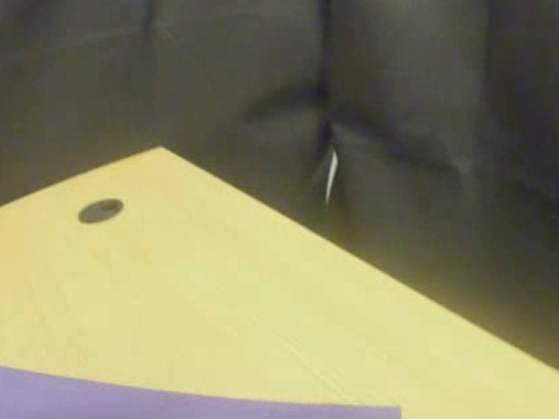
Tell me the distance from the viewpoint to point (299, 44).
23.7 inches.
Please verify whether the lens is less than 5 inches from point (75, 407).
Nope.
camera to point (88, 407) distance pls
7.7 inches.
Point (188, 151) is it farther from camera than point (514, 363)?
Yep.
From the camera, how far is point (244, 68)?
23.6 inches.
